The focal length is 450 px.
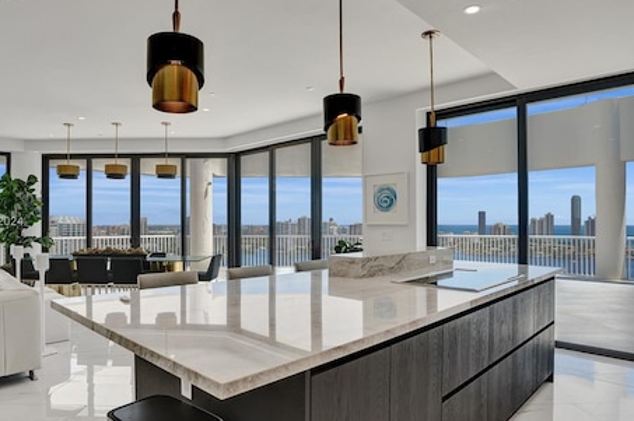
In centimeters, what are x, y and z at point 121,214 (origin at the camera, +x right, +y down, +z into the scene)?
(-381, 8, 849)

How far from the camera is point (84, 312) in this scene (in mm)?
1727

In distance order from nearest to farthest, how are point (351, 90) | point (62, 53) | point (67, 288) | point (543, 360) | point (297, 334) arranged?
point (297, 334), point (543, 360), point (62, 53), point (351, 90), point (67, 288)

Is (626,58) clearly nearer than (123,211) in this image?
Yes

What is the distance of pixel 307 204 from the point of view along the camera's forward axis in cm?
715

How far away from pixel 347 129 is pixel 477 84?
2.97 metres

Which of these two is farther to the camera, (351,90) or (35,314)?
(351,90)

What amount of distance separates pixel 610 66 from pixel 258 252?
5667mm

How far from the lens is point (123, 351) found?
4217 millimetres

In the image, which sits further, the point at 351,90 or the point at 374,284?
the point at 351,90

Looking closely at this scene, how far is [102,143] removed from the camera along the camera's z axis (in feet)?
27.1

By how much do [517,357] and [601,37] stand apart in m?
2.32

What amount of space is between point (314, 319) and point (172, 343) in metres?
0.55

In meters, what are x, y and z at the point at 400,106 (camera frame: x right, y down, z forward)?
(1.01, -1.25, 5.56)

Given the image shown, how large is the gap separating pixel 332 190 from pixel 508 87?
2.91 metres

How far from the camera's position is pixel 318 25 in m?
3.53

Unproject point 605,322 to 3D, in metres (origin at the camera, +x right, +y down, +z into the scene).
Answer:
(2.79, 1.09, 4.49)

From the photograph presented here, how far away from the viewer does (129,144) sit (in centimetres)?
823

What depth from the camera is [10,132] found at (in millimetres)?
7370

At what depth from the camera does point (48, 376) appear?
11.6ft

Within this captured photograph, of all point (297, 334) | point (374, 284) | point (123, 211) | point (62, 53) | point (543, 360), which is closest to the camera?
point (297, 334)

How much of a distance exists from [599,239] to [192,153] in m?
6.59

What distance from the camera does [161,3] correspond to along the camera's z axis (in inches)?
121
